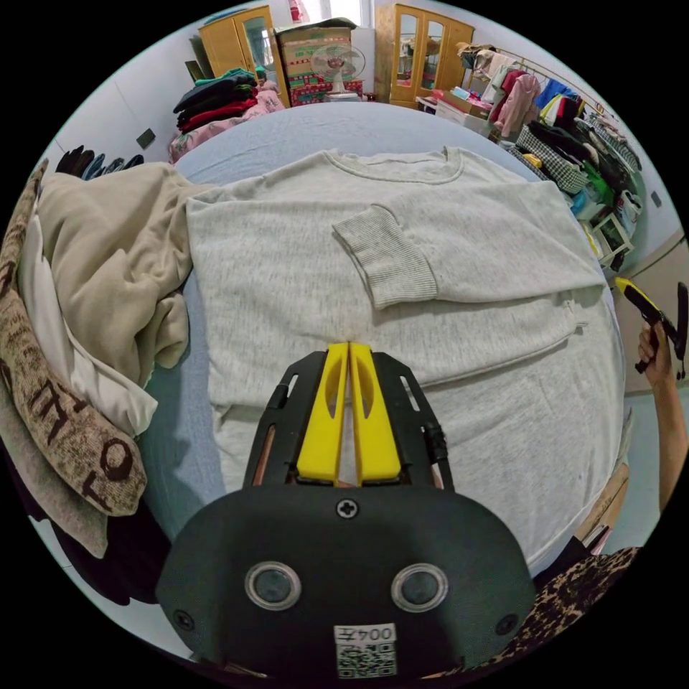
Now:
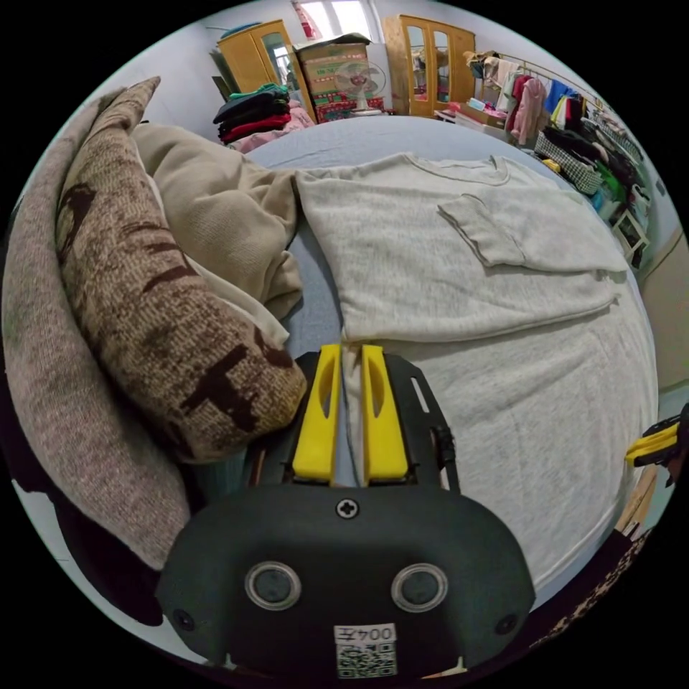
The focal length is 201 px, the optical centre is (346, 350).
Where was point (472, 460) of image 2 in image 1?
hidden
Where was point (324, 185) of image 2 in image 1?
[210, 213]
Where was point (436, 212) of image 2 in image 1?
[331, 234]
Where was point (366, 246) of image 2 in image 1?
[233, 294]
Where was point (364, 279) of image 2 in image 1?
[229, 334]
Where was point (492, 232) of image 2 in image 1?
[397, 256]
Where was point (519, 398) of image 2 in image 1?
hidden
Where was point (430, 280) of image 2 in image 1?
[295, 334]
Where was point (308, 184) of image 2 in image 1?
[195, 214]
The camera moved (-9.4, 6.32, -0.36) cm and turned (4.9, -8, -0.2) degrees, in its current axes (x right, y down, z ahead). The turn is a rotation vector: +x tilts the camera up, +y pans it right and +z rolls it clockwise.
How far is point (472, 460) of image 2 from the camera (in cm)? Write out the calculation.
Same point in image 1: hidden, so can't triangulate
Estimated depth ≈ 13.2 cm
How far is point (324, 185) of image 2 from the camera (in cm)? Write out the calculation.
Same point in image 1: (210, 213)
Lens distortion: too large to triangulate
Estimated depth ≈ 19.2 cm
